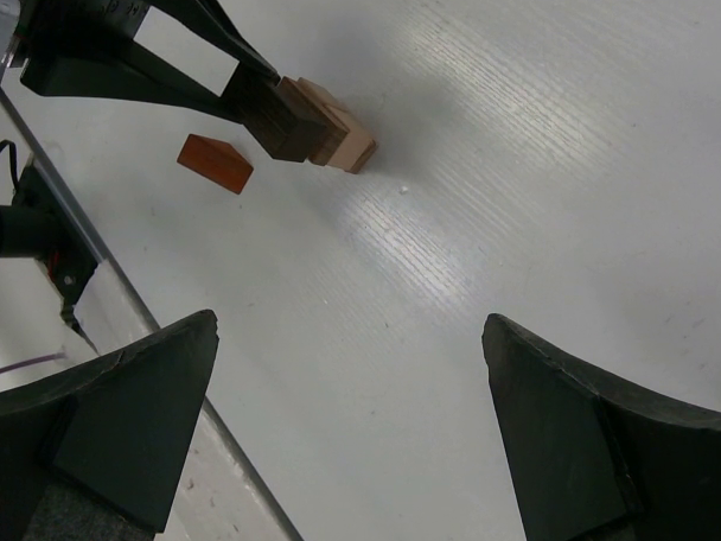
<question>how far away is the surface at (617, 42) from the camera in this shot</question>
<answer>10 inches</answer>
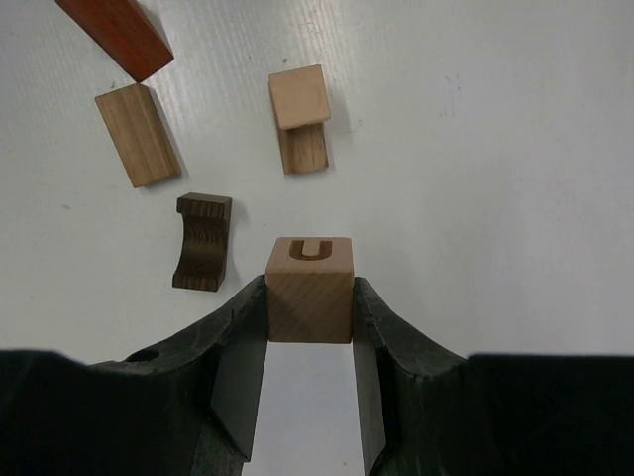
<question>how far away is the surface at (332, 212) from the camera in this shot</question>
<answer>11 inches</answer>
